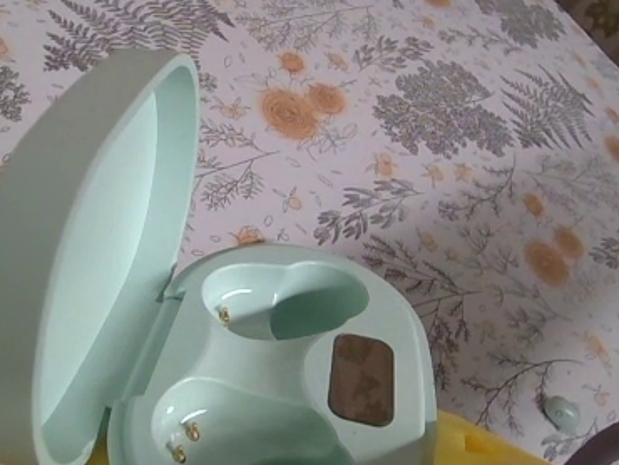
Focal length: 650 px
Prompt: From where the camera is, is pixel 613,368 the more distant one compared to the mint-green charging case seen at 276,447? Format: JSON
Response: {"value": true}

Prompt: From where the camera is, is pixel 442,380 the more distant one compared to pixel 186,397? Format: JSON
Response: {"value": true}

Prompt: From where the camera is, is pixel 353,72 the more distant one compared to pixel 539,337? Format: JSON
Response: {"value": true}

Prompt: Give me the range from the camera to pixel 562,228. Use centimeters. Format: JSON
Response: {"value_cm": 53.1}

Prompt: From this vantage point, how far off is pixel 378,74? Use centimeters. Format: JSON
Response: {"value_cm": 53.3}

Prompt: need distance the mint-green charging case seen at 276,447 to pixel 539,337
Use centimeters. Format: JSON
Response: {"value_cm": 40.1}

